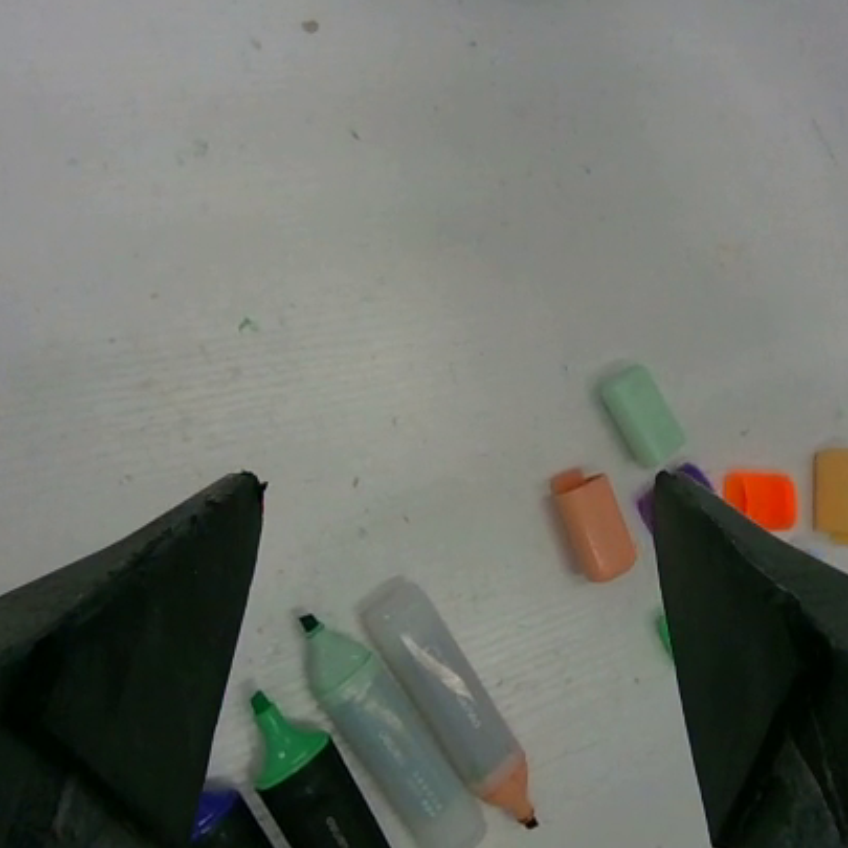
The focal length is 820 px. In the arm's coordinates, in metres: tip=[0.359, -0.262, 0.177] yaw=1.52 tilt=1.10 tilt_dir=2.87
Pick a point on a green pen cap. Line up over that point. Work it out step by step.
Green pen cap: pixel (287, 746)
Spot straight below the gripper: (303, 510)
Offset right in the picture: about -0.004 m
Offset up in the picture: about -0.076 m
Picture right, in the arm's axes = (cos(yaw), sin(yaw)) = (cos(1.52), sin(1.52)) = (0.051, 0.999)
Picture up, in the arm's axes = (-sin(yaw), cos(yaw)) = (-0.999, 0.051)
Move = offset right * picture right + offset up * picture up = -0.004 * (0.051, 0.999) + (-0.076) * (-0.999, 0.051) = (0.076, -0.008) m
Target = tip + move = (0.359, -0.262) + (0.076, -0.008) = (0.435, -0.270) m
Length of the move = sqrt(0.076^2 + (-0.008)^2) = 0.076 m
Already lined up (within 0.02 m)? 0.076 >= 0.02, so no
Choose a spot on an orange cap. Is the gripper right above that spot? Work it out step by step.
Orange cap: pixel (763, 495)
Spot straight below the gripper: (303, 510)
Offset right in the picture: about 0.201 m
Offset up in the picture: about 0.008 m
Picture right, in the arm's axes = (cos(yaw), sin(yaw)) = (cos(1.52), sin(1.52)) = (0.051, 0.999)
Picture up, in the arm's axes = (-sin(yaw), cos(yaw)) = (-0.999, 0.051)
Move = offset right * picture right + offset up * picture up = 0.201 * (0.051, 0.999) + 0.008 * (-0.999, 0.051) = (0.002, 0.201) m
Target = tip + move = (0.359, -0.262) + (0.002, 0.201) = (0.361, -0.061) m
Length of the move = sqrt(0.002^2 + 0.201^2) = 0.201 m
Lined up (within 0.02 m)? 0.201 >= 0.02, so no
